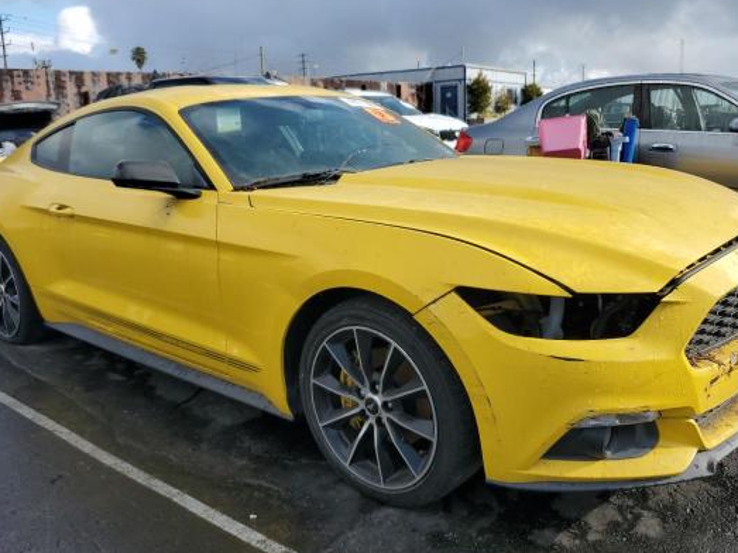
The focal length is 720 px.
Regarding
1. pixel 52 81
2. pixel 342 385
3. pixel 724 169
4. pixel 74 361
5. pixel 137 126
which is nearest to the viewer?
pixel 342 385

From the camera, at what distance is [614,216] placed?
242 centimetres

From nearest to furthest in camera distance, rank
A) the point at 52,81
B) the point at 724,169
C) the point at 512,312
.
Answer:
the point at 512,312 → the point at 724,169 → the point at 52,81

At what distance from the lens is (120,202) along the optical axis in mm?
3438

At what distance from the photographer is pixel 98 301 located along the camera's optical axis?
3.66 m

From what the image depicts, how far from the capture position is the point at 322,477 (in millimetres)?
2872

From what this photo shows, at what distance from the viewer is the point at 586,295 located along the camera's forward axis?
2135 mm

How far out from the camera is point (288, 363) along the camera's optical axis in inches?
111

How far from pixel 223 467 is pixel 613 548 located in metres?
1.55

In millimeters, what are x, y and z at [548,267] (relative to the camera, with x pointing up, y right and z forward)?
(27, 531, 2120)

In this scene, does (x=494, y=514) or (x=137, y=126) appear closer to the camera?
(x=494, y=514)

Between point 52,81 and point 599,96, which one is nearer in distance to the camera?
point 599,96

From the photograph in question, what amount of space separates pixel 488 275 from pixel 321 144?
1557 millimetres

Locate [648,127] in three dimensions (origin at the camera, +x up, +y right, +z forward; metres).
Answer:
(1.30, 2.43, 6.19)

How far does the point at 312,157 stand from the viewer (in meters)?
3.34

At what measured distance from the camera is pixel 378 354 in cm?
254

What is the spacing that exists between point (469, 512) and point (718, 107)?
4.69 metres

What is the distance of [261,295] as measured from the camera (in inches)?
109

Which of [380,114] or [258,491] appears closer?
[258,491]

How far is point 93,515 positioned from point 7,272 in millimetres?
2360

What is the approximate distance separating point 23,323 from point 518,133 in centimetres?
442

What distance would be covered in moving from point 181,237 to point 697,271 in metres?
2.01

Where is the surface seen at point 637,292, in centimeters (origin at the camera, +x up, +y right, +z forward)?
(-5, 79, 209)
